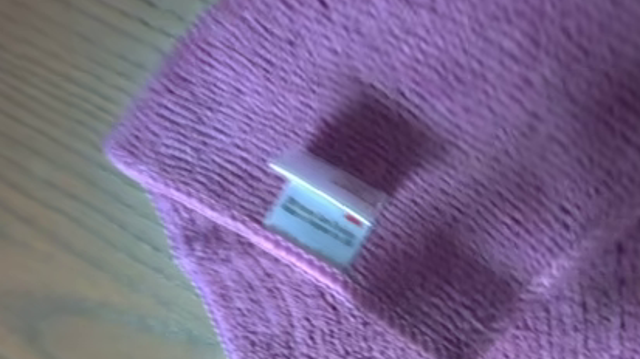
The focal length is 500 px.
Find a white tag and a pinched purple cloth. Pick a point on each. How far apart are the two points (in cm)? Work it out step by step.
White tag: pixel (326, 209), depth ≈ 11.0 cm
Pinched purple cloth: pixel (602, 127), depth ≈ 9.1 cm
Difference in the image plane ≈ 5.3 cm
Depth difference = 11.0 − 9.1 = 1.9 cm
Total distance = √(difference in the image plane² + depth difference²) = √(5.3² + 1.9²) = 5.6 cm
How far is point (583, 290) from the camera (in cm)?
10.9
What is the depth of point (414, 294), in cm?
11.7
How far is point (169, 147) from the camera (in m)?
0.120
